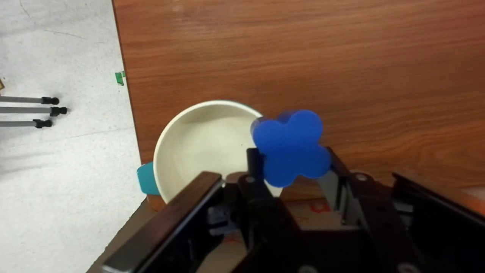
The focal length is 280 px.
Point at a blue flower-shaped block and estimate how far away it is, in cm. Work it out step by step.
Pixel: (287, 135)
Endpoints: (264, 154), (319, 139)
Size in pixels = √((319 - 264)² + (154 - 139)²) = 57 px
Actual size ≈ 3.3 cm
Distance = focal length × actual size / size in pixels = 280 × 3.3 / 57 = 16.2 cm
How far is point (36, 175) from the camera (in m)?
1.161
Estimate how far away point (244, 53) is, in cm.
30.4
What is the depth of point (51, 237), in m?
1.220
